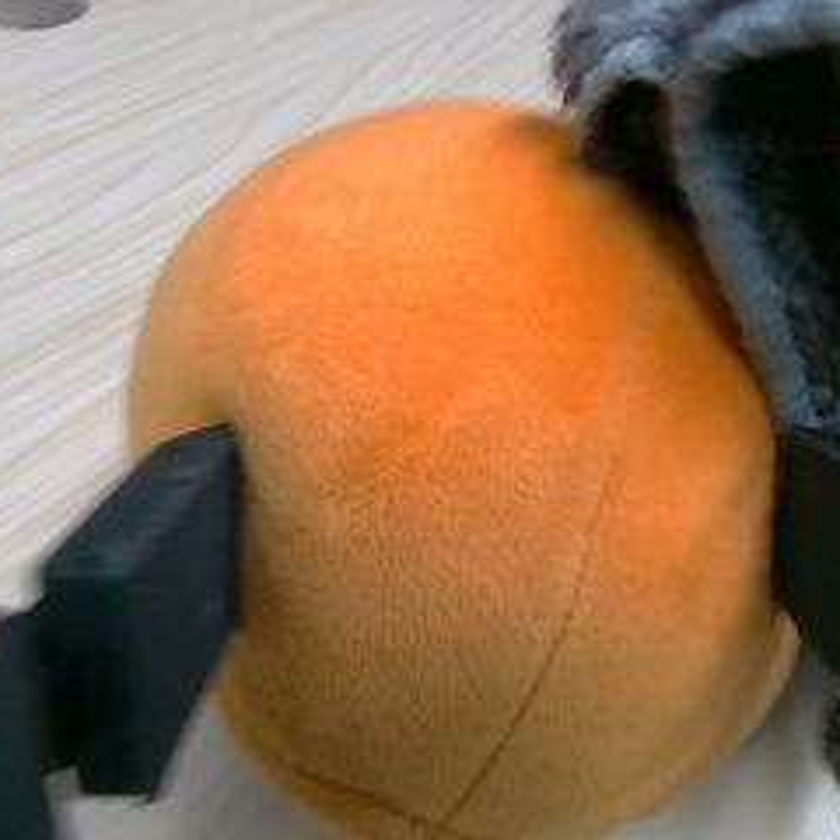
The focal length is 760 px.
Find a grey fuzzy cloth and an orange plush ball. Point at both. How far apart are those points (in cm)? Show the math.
Grey fuzzy cloth: at (775, 110), depth ≈ 9.5 cm
Orange plush ball: at (435, 316), depth ≈ 8.7 cm
Offset across the image ≈ 5.1 cm
Depth offset = 9.5 - 8.7 = 0.8 cm
Straight-line distance = √(offset across the image² + depth offset²) = √(5.1² + 0.8²) = 5.2 cm
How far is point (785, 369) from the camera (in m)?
0.09
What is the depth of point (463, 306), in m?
0.09
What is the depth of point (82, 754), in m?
0.07
